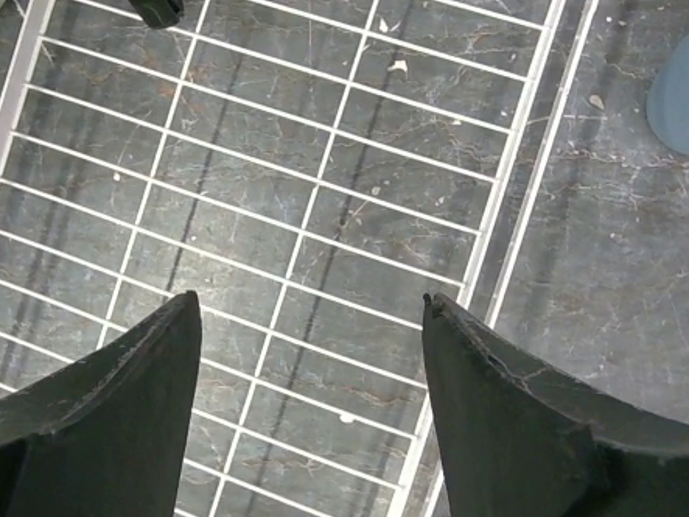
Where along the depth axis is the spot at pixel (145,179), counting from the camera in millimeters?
353 mm
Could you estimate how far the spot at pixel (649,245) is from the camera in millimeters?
339 mm
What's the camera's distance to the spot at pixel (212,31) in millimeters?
354 mm
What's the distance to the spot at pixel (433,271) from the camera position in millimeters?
346 mm
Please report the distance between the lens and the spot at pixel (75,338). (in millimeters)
356 mm
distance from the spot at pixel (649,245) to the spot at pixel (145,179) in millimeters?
288 mm
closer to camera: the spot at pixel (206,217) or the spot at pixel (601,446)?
the spot at pixel (601,446)
